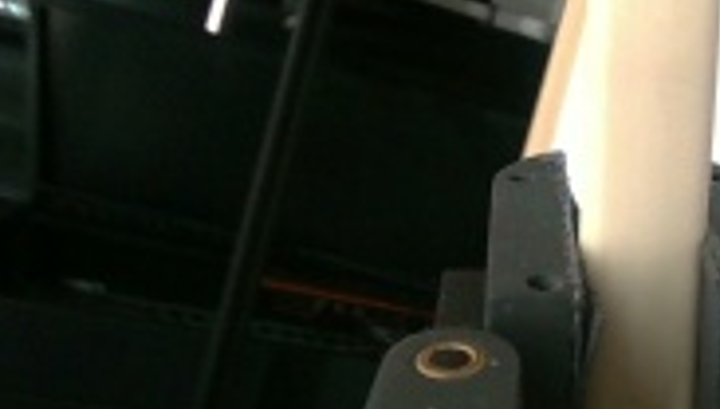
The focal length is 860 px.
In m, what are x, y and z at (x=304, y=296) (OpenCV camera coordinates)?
(-0.086, 0.159, 1.544)

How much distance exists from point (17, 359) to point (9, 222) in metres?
0.312

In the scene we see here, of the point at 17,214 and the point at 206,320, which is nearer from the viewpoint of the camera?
the point at 206,320

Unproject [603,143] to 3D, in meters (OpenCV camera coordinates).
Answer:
(0.024, -0.006, 0.082)

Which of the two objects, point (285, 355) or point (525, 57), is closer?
point (285, 355)

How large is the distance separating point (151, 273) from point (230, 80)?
0.387 meters

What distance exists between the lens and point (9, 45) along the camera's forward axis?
1780 mm

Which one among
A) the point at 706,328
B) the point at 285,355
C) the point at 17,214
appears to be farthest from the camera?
the point at 17,214

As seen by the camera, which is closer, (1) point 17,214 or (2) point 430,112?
(2) point 430,112

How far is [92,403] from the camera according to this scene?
1314 mm

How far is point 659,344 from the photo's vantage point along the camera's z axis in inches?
3.26

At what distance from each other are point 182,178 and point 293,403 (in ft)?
1.330

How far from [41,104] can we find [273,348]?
1.734 ft

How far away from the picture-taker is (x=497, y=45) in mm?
1613

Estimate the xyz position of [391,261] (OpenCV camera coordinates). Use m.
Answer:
(0.059, 0.095, 1.461)

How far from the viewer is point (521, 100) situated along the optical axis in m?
1.622

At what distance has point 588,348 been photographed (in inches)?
3.25

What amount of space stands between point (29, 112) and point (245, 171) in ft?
1.101

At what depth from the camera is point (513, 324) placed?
0.258ft

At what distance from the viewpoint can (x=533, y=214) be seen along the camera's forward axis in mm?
94

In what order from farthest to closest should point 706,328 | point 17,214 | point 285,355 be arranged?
1. point 17,214
2. point 285,355
3. point 706,328

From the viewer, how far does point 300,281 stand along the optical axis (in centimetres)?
153.9

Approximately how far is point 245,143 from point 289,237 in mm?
167
